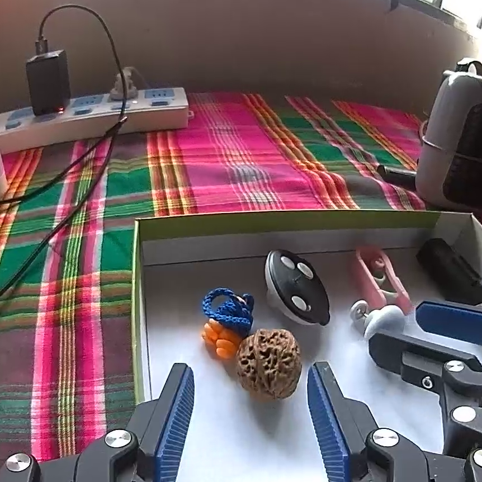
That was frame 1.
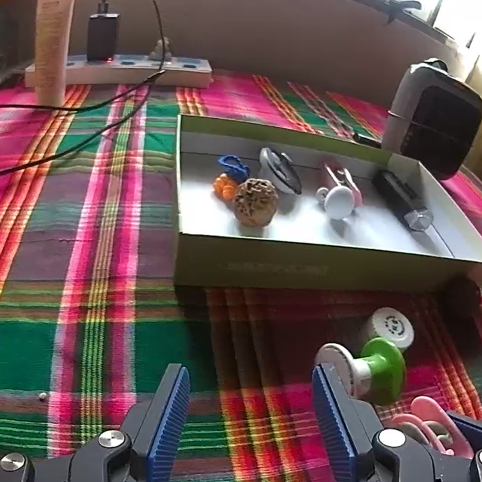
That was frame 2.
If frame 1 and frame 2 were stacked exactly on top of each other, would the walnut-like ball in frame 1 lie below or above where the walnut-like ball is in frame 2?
below
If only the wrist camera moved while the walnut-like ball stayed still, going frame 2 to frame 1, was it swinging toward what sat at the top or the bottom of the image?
the top
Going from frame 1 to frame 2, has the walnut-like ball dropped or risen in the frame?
risen
